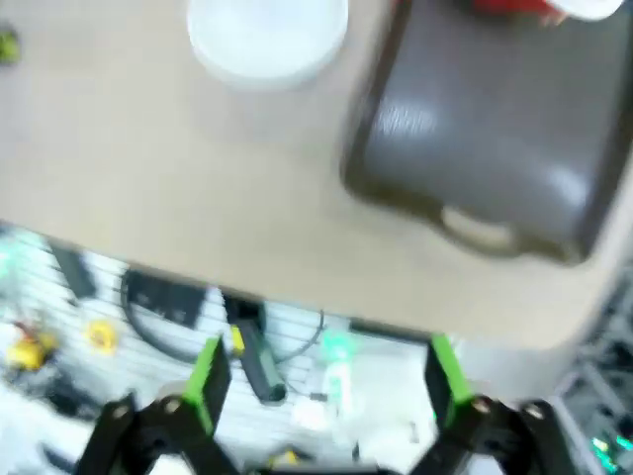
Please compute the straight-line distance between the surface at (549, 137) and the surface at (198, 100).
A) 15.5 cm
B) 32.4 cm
B
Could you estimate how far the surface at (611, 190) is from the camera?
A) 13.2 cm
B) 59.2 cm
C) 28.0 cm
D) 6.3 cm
C
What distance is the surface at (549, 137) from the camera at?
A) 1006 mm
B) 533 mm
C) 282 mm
C
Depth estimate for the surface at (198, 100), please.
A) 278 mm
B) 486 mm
A
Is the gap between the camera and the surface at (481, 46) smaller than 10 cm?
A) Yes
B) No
B
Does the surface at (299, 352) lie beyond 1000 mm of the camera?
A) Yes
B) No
B
